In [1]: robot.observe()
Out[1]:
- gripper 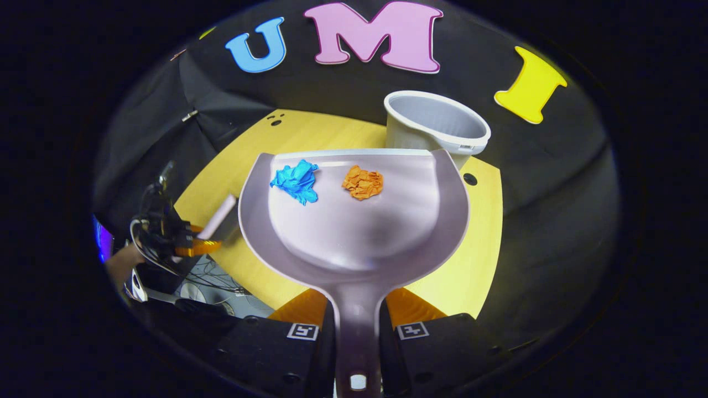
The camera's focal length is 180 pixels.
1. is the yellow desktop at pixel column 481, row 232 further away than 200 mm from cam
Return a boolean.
True
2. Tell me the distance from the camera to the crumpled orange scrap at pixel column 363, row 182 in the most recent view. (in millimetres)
166 mm, roughly.
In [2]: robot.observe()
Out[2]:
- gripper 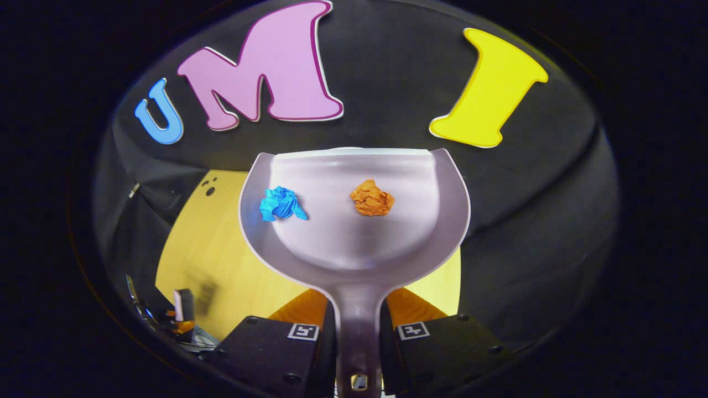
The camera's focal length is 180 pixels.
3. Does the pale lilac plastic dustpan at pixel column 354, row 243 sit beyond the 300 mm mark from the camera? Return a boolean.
False
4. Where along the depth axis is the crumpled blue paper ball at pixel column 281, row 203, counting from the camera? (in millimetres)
About 164 mm from the camera.
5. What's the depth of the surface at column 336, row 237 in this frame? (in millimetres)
That's 156 mm.
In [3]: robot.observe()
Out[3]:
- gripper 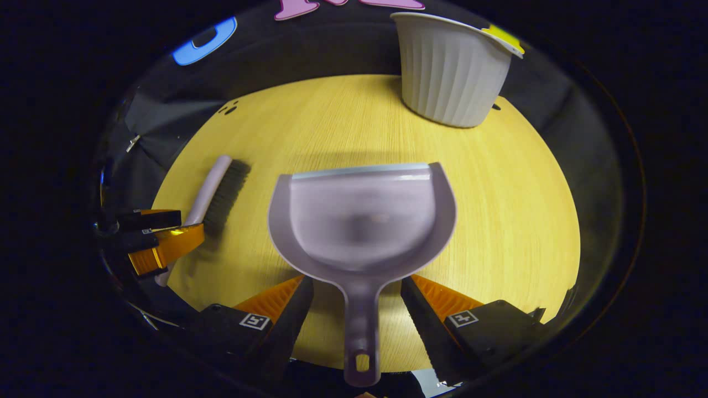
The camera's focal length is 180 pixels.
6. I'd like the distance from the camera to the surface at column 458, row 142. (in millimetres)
I'd say 227 mm.
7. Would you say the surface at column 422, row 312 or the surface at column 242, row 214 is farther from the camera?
The surface at column 242, row 214 is the farther one.
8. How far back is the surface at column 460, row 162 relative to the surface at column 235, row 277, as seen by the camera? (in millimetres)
37 mm more distance.
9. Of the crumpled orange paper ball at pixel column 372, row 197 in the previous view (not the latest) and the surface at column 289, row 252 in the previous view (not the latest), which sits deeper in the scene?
The crumpled orange paper ball at pixel column 372, row 197 in the previous view (not the latest) is farther.
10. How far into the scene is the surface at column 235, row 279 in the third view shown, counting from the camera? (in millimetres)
Estimated at 173 mm.
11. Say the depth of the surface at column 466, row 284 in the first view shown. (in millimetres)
The camera is 270 mm from the surface at column 466, row 284 in the first view shown.
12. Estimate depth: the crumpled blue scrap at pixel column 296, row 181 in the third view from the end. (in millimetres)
That's 162 mm.
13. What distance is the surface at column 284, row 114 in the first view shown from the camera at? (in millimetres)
The surface at column 284, row 114 in the first view shown sits about 663 mm away.
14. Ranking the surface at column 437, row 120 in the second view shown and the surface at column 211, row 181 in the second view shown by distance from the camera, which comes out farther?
The surface at column 211, row 181 in the second view shown is more distant.
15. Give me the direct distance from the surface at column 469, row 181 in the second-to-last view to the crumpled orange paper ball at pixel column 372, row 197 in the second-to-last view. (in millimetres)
They're about 326 mm apart.
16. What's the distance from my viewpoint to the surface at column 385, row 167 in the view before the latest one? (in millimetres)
Depth: 177 mm.
